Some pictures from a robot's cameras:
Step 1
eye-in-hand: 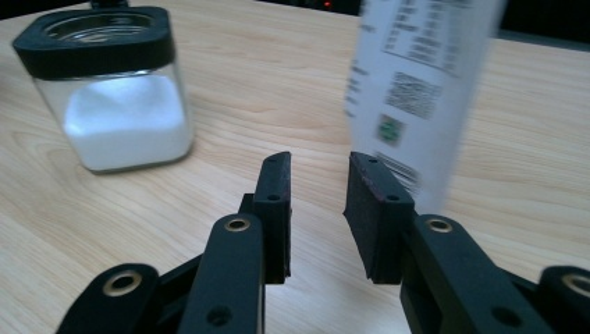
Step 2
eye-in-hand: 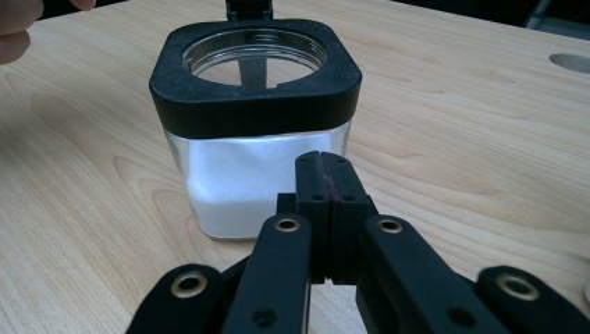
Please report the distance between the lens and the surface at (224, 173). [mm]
119 mm

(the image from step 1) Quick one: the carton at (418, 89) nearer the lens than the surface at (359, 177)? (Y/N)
N

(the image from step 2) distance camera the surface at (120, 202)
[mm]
167 mm

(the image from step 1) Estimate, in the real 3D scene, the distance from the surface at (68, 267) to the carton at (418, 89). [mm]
179 mm

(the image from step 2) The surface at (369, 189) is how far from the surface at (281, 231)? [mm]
117 mm

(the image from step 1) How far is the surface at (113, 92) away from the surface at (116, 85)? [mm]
5 mm

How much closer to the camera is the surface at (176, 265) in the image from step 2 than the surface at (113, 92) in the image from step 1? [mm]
29 mm

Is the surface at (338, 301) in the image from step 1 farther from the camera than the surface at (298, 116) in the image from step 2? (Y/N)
Y

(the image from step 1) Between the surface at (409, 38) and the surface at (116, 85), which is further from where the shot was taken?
The surface at (116, 85)

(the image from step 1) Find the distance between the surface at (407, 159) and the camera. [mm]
135 mm

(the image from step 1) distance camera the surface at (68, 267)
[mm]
144 mm

